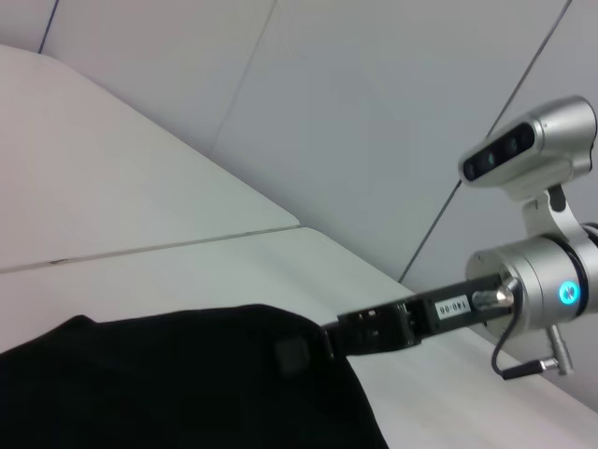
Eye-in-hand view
closer one? pixel (437, 113) / pixel (467, 360) Pixel (467, 360) is closest.
closer one? pixel (372, 245) / pixel (109, 216) Pixel (109, 216) is closest.
closer one? the pale grey panelled wall at (374, 112) / pixel (106, 275) Pixel (106, 275) is closest.
closer one? pixel (306, 153) / pixel (111, 265) Pixel (111, 265) is closest.
